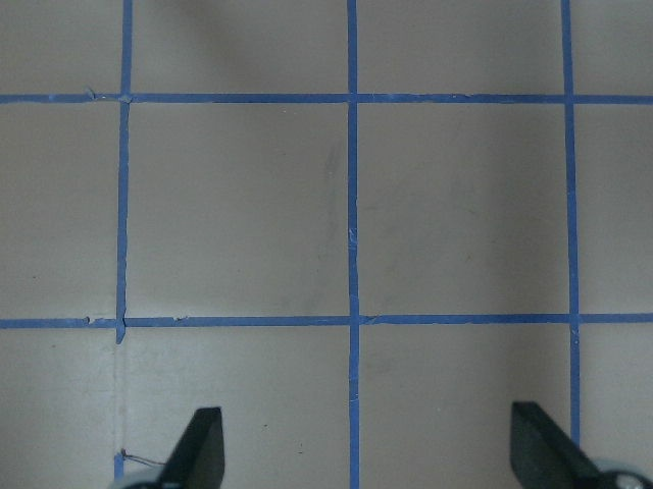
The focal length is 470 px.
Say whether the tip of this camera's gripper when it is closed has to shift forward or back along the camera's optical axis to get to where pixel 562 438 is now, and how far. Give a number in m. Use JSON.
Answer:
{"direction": "back", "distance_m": 0.040}

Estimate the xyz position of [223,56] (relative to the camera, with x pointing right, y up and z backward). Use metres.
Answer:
(-0.113, 0.203, -0.511)

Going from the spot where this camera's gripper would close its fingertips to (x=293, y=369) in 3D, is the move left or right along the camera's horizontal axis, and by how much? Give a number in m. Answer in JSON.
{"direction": "left", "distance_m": 0.049}

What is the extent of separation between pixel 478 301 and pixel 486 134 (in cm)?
18.1

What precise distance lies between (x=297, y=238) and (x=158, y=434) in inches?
9.95

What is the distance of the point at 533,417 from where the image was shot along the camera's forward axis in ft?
0.434

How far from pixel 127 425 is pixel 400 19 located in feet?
1.719

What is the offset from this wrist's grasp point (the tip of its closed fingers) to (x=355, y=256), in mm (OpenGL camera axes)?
(17, 45, -349)

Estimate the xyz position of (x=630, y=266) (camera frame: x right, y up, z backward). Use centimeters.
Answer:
(32.9, -2.4, -51.6)

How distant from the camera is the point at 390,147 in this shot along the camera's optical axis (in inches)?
20.20

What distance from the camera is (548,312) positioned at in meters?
0.513

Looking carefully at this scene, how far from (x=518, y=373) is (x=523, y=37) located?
14.46 inches

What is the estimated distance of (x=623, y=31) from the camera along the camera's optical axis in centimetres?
52.3

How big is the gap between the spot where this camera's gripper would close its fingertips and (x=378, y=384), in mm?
361

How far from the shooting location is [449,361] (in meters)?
0.509

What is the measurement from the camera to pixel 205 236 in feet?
1.659

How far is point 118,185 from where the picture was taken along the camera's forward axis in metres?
0.504

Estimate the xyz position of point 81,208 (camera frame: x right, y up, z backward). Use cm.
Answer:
(-26.2, 3.8, -50.3)

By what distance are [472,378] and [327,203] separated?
0.804 ft

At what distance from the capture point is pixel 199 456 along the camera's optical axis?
4.74 inches

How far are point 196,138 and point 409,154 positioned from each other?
23.0 centimetres

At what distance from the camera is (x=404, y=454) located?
1.657ft
